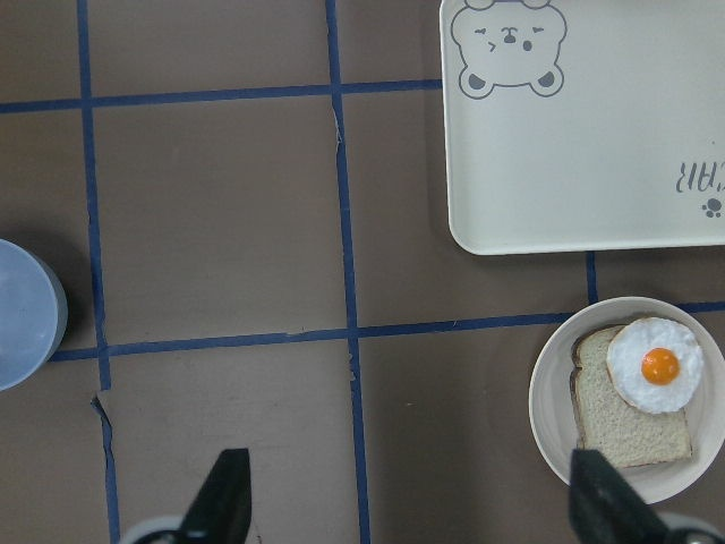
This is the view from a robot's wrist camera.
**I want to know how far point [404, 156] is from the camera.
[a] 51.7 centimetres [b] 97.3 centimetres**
a

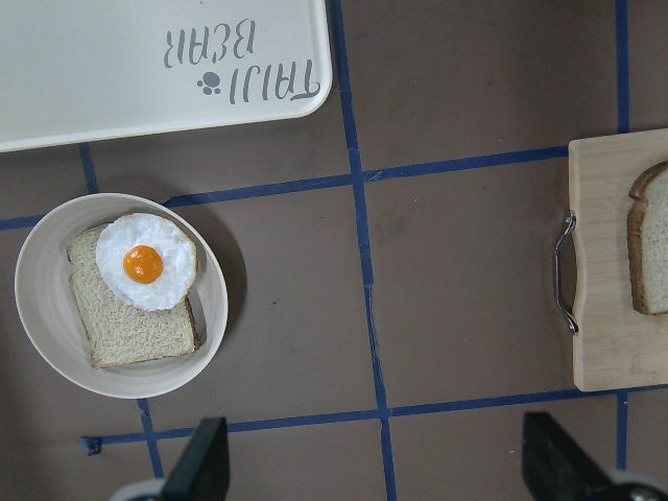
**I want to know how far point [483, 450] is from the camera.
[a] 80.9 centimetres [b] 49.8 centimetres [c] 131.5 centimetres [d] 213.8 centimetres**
b

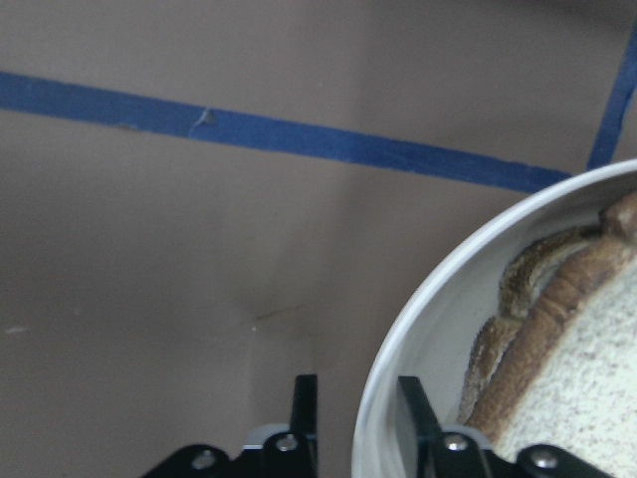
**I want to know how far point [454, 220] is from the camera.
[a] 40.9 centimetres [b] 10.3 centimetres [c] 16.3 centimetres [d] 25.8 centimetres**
c

